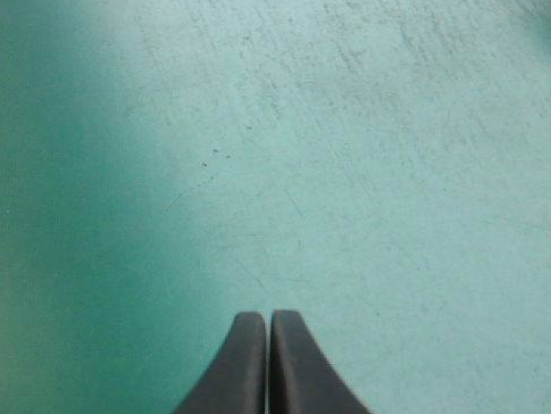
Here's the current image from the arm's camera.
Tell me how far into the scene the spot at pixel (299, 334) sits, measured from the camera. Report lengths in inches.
About 4.1 in

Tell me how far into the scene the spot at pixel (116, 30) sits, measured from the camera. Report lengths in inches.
About 18.2 in

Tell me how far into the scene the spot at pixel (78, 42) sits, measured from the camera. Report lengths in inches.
About 17.9 in

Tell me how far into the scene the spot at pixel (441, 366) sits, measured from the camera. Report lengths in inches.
About 11.9 in

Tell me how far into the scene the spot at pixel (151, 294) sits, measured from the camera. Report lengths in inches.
About 13.1 in

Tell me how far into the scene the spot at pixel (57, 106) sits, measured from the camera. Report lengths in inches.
About 16.5 in

